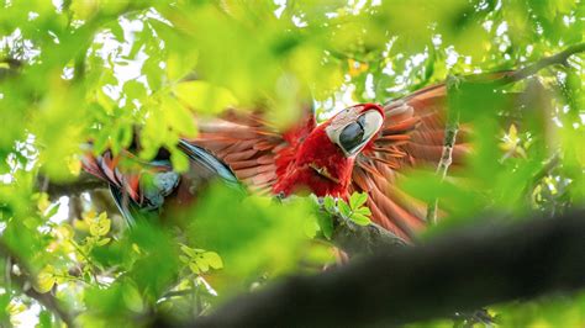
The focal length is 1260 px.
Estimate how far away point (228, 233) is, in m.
1.432
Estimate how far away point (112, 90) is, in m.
1.959
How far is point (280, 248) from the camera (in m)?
1.441
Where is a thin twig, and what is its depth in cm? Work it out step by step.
Pixel: (446, 148)
Endpoints: (432, 223), (458, 79)
Span in the image = sqrt((458 - 432)^2 + (223 - 79)^2) = 146 px
Physical span ≈ 23.4 cm
Depth = focal length * physical span / span in the image = 1260 * 23.4 / 146 = 201.9 cm
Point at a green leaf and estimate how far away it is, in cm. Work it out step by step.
Pixel: (204, 96)
Endpoints: (174, 90), (237, 104)
Span in the image = sqrt((237 - 174)^2 + (104 - 90)^2) = 65 px
Physical span ≈ 8.6 cm
Depth = focal length * physical span / span in the image = 1260 * 8.6 / 65 = 166.7 cm
